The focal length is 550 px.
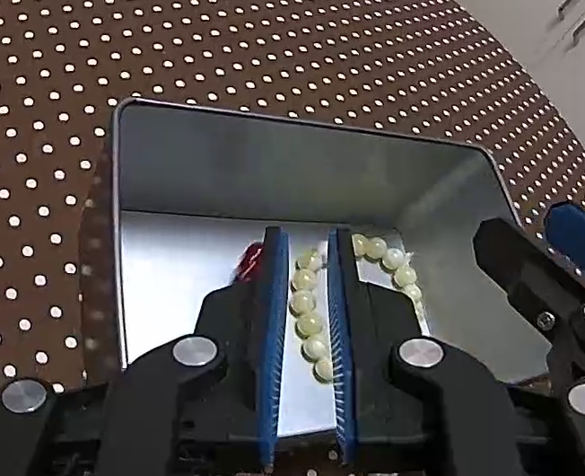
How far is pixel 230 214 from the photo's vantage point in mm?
220

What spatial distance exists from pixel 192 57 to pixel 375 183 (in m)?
0.11

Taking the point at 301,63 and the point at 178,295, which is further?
the point at 301,63

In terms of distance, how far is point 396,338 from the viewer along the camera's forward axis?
89mm

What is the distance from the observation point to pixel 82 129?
0.21m

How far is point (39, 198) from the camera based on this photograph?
0.19m

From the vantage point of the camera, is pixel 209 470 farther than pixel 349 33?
No

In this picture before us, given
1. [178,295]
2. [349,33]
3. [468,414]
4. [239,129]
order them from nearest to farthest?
[468,414] < [239,129] < [178,295] < [349,33]

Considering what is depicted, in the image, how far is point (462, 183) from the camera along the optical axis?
21.9 cm

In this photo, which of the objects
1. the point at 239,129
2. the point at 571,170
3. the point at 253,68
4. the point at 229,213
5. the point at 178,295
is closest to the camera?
the point at 239,129

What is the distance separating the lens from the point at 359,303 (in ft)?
0.31

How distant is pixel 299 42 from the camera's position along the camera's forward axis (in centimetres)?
29.7

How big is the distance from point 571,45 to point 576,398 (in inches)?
44.31

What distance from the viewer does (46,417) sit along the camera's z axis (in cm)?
6.8

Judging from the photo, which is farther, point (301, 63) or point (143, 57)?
point (301, 63)

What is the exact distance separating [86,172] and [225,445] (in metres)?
0.16

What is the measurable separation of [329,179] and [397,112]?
118mm

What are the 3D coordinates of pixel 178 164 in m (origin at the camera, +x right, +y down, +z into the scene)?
(-0.038, -0.024, 0.182)

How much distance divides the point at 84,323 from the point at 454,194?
0.15 m

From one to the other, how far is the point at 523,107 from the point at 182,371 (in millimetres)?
368

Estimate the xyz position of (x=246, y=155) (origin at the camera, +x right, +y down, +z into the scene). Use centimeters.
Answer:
(-1.6, -2.7, 18.4)

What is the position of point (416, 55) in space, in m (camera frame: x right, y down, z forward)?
(0.083, -0.119, 0.345)

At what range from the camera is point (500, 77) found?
0.38 meters
